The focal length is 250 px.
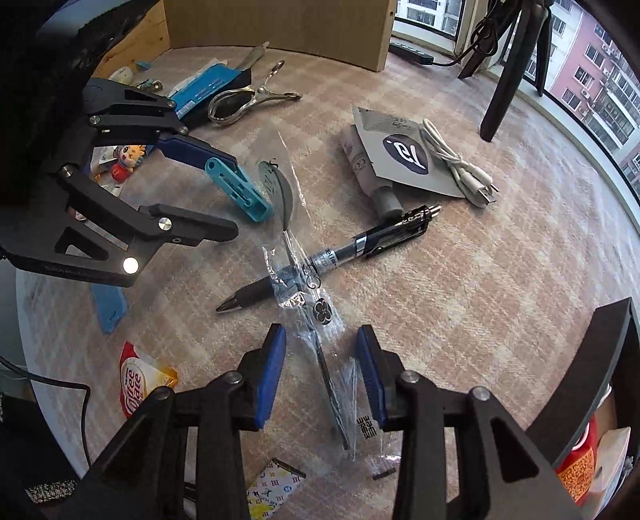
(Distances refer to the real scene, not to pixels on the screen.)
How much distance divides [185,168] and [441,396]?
0.23 meters

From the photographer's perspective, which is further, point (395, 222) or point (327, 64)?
point (327, 64)

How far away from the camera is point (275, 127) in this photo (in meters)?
0.18

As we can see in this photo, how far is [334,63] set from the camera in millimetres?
208

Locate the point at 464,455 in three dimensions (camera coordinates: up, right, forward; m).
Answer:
(-0.058, 0.045, 0.050)

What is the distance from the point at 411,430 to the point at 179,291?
152 mm

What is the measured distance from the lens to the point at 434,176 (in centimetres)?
14.5

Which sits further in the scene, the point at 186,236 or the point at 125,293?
the point at 125,293

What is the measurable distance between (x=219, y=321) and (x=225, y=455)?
0.10 m

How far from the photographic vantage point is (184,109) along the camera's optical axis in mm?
180

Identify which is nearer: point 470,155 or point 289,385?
point 289,385

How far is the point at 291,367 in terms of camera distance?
0.413 feet

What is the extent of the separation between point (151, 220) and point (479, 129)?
0.838ft

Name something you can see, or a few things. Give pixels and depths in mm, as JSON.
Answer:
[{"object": "table", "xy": [480, 300], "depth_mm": 126}, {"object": "pen", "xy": [336, 256], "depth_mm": 133}, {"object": "wrapped bookmark", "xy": [316, 320], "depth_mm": 129}]

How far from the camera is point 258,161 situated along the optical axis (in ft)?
0.55

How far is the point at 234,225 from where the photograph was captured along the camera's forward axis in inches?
5.37

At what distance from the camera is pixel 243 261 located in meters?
0.15

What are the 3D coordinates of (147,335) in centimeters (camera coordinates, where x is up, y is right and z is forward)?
(-4.8, -12.2, 13.8)
